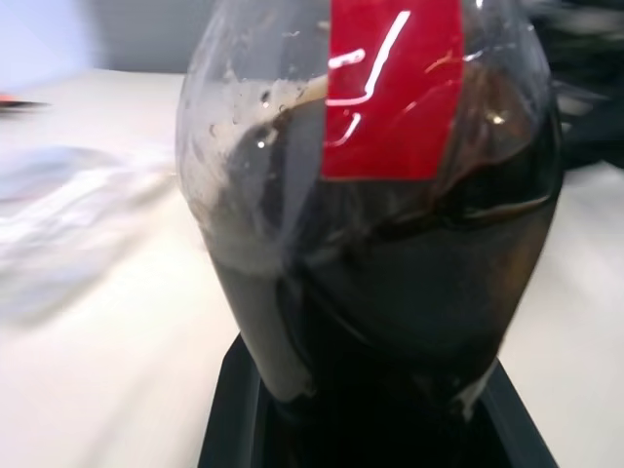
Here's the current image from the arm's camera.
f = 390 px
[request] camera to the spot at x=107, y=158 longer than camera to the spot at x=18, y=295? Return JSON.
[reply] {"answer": true}
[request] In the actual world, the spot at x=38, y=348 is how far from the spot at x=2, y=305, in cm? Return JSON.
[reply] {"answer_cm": 4.6}
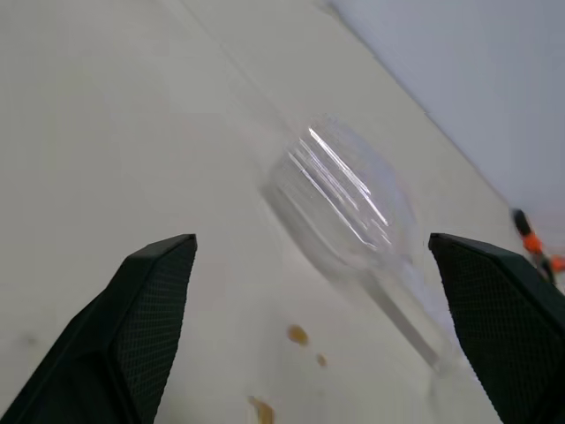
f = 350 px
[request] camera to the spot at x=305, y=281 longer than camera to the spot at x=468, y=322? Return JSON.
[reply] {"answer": true}
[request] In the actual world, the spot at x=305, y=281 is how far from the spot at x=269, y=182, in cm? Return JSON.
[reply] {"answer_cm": 7.9}
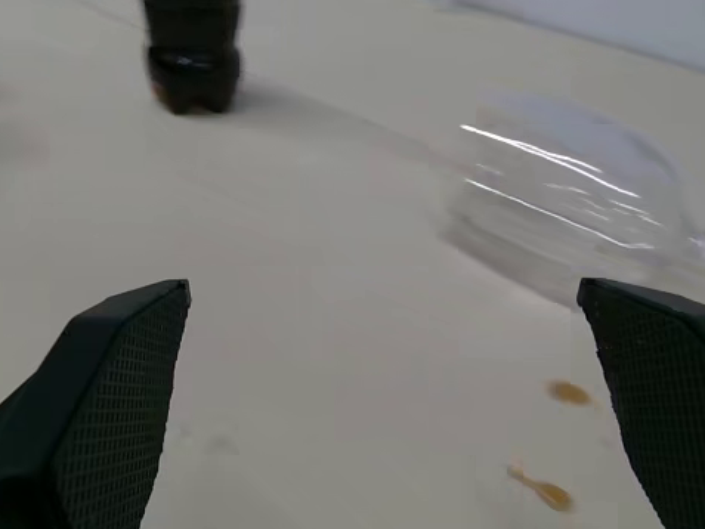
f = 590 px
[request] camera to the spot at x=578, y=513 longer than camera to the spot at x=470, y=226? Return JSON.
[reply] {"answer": false}
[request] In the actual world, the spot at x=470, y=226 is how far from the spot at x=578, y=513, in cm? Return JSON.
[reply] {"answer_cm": 15.0}
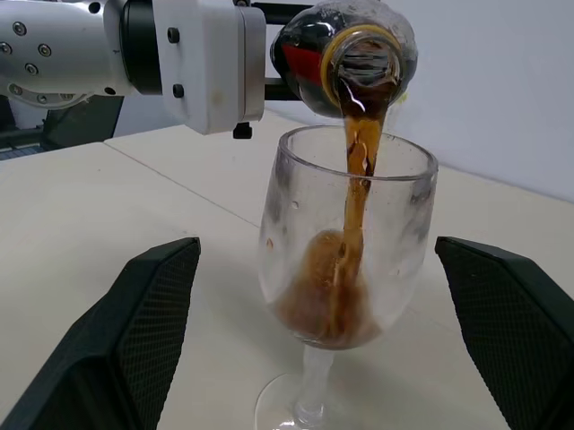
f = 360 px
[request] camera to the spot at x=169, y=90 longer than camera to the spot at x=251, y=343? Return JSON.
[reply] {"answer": false}
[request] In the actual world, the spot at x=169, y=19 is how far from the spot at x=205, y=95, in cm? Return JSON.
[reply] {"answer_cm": 3.0}
